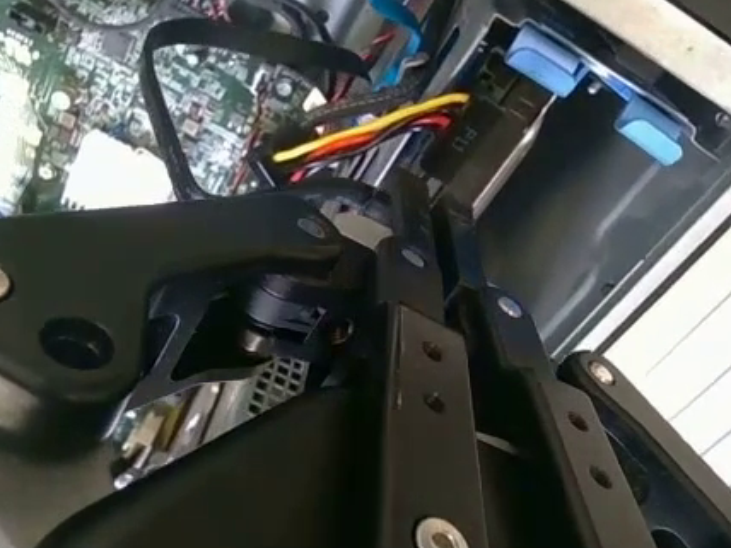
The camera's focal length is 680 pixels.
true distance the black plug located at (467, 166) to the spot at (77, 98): 0.23 metres.
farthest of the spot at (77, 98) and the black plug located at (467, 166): The spot at (77, 98).
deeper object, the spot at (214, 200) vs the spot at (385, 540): The spot at (214, 200).
